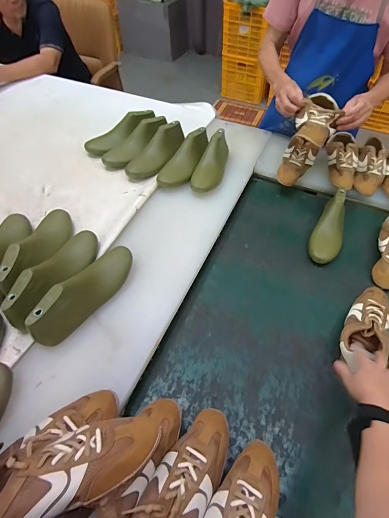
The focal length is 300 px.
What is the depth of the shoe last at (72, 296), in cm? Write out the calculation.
Endpoints: (31, 337), (129, 249)
Real size ≈ 28.2 cm
Size in pixels = √((129 - 31)² + (337 - 249)²) = 132 px
Distance from the camera = focal length × real size / size in pixels = 300 × 28.2 / 132 = 64.1 cm
